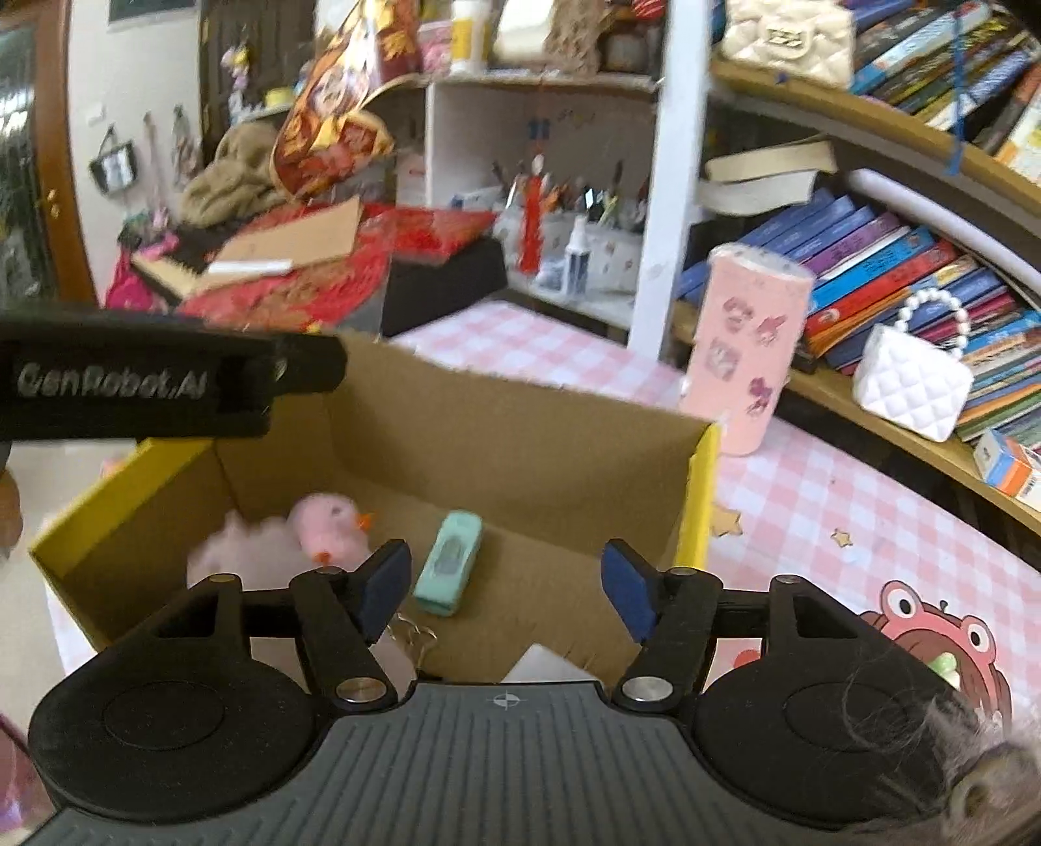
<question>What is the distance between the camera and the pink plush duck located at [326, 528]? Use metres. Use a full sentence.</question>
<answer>Measured from the camera, the pink plush duck located at [326, 528] is 0.240 metres away.</answer>
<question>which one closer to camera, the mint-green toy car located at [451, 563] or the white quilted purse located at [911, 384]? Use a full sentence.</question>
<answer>In the depth comparison of the mint-green toy car located at [451, 563] and the white quilted purse located at [911, 384], the closer one is the mint-green toy car.</answer>
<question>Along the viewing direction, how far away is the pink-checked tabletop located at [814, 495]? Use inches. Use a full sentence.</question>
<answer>The range from the camera to the pink-checked tabletop located at [814, 495] is 13.6 inches.</answer>
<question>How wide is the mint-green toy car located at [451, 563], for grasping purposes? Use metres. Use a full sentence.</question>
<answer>Measured across, the mint-green toy car located at [451, 563] comes to 0.026 metres.</answer>
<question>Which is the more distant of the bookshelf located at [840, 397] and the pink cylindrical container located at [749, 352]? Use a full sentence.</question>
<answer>Of the bookshelf located at [840, 397] and the pink cylindrical container located at [749, 352], the one farther from the camera is the bookshelf.</answer>
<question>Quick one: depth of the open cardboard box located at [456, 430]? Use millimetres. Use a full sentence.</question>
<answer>Relative to the camera, the open cardboard box located at [456, 430] sits at a depth of 276 millimetres.</answer>
